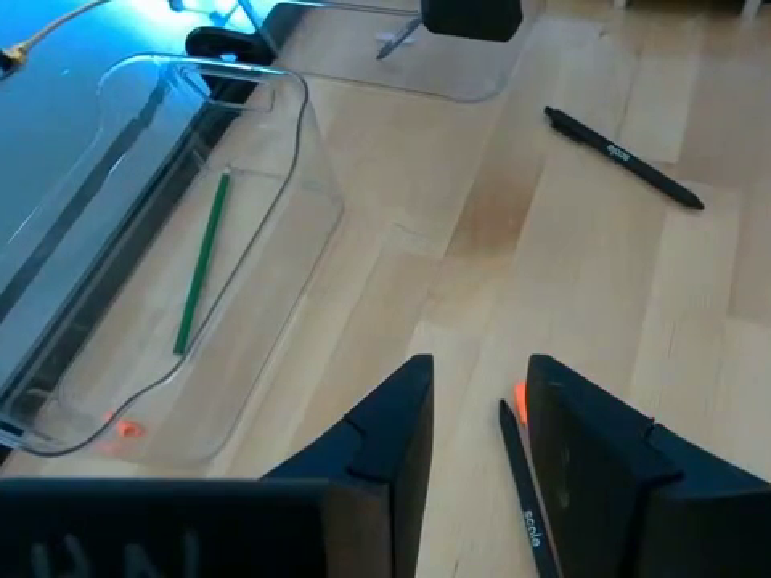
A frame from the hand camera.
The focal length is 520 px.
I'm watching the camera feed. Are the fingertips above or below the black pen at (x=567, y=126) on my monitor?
below

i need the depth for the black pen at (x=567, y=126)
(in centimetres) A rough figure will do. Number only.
40

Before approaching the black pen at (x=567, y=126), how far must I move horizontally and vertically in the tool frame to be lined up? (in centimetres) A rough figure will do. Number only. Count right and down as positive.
[9, -4]

